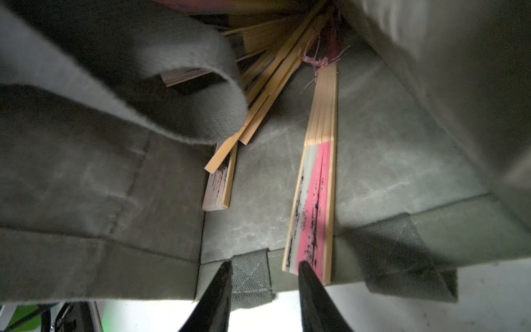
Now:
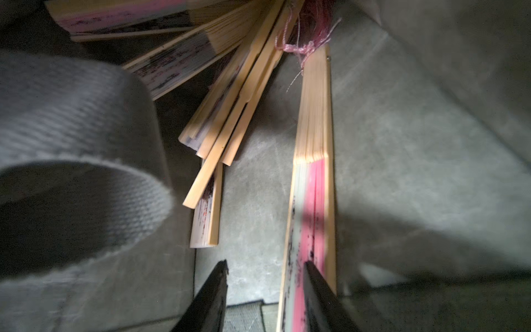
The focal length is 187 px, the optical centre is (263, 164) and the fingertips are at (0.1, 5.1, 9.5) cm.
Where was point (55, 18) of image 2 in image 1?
out of view
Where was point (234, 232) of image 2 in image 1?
[245, 197]
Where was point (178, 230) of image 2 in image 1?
[194, 191]
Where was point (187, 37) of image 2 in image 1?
[227, 34]
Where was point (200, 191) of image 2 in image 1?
[221, 159]
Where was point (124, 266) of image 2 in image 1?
[155, 204]
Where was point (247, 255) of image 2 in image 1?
[256, 215]
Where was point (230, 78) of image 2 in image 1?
[256, 74]
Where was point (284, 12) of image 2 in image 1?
[307, 32]
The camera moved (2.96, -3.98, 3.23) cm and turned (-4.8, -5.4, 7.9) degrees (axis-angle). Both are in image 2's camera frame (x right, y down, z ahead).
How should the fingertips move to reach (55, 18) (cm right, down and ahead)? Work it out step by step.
In image 1: out of view, so can't triangulate
Estimated depth ≈ 14.3 cm
Right of the camera ≈ -16.0 cm
Down from the camera ≈ -10.5 cm
From the fingertips = (right, down, depth) − fingertips = (-16.0, -10.5, 14.3) − (0.1, 5.1, 9.5) = (-16.1, -15.6, 4.8) cm
Between the fingers? no
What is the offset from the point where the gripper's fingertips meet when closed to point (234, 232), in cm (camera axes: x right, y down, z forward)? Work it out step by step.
In image 1: (245, 197)
Lens distortion: small
With the camera's turn undone = (245, 197) rotated by (4.8, 5.4, -7.9) degrees = (266, 182)
Parallax in y = 182 − 232 = -50 px
Pixels from centre = 182 − 164 = 18 px
Depth = (focal length × move down − pixels from centre × move ahead) / parallax = (187 × (-3.98) − 18 × 3.23) / (-50) = (-744.26 − 58.14) / (-50) = -802.4 / (-50) = 16.0 cm
Right of the camera ≈ -2.5 cm
Down from the camera ≈ 5.5 cm
From the fingertips = (right, down, depth) − fingertips = (-2.5, 5.5, 16.0) − (0.1, 5.1, 9.5) = (-2.6, 0.4, 6.5) cm
Between the fingers? no
